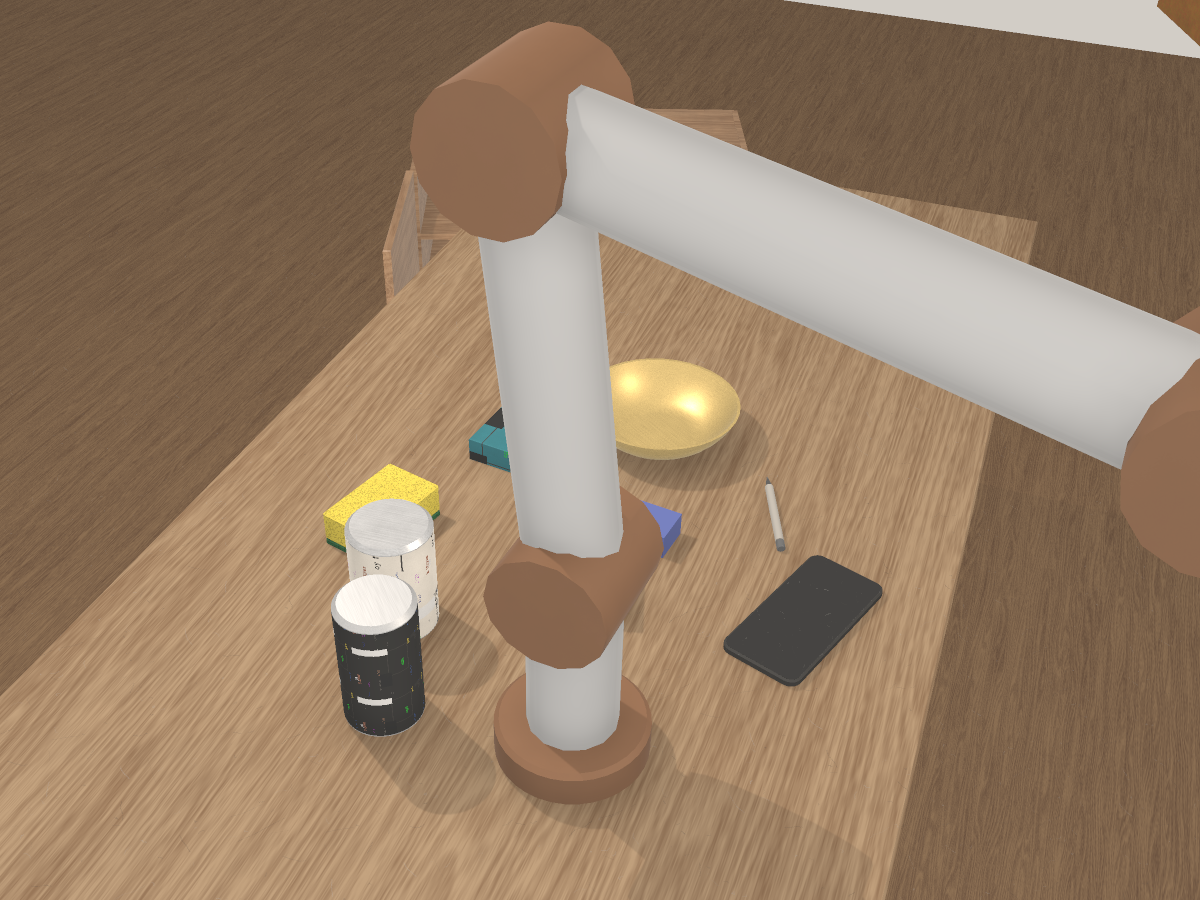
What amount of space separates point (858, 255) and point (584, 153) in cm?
16.3

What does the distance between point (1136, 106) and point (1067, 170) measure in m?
0.658

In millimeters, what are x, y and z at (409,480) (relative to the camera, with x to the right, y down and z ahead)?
(-183, 29, 1288)

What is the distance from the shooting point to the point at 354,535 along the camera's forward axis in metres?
1.109

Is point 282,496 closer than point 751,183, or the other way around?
point 751,183

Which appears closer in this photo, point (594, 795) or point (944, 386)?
point (944, 386)

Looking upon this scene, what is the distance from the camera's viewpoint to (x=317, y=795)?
3.382 feet

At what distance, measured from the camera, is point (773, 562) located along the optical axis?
1262mm

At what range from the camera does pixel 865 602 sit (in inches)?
47.58

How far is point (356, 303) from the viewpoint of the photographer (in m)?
3.417

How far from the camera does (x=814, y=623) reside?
46.66 inches

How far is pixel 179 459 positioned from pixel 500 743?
2026 millimetres

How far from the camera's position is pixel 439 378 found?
1.497m

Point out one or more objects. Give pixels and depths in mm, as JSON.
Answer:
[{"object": "pen", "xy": [774, 516], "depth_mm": 1303}, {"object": "bowl", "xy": [670, 408], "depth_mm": 1452}]

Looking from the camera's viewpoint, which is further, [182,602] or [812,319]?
[182,602]

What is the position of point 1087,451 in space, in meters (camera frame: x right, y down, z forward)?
(0.233, 0.001, 0.643)

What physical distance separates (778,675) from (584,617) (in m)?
0.285

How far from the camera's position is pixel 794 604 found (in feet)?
3.950
